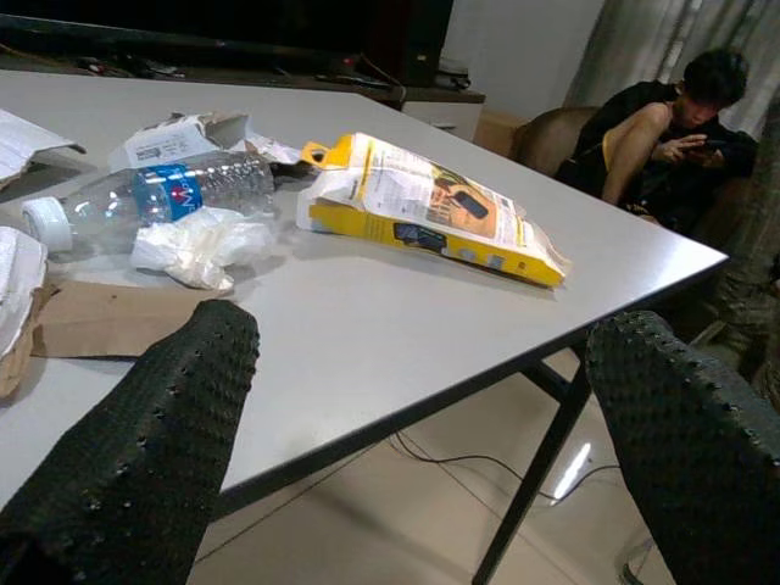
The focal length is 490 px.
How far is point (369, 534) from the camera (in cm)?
92.0
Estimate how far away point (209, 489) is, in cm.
7.6
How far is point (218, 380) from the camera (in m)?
0.079
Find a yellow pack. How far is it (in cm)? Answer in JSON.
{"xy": [378, 191], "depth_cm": 36.7}
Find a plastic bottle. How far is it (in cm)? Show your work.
Location: (99, 218)
Endpoints: (30, 231), (272, 179)
Size in the image = √((272 - 30)² + (231 - 179)²) = 248 px
True size ≈ 15.9 cm
Depth = focal length × true size / size in the image = 490 × 15.9 / 248 = 31.4 cm
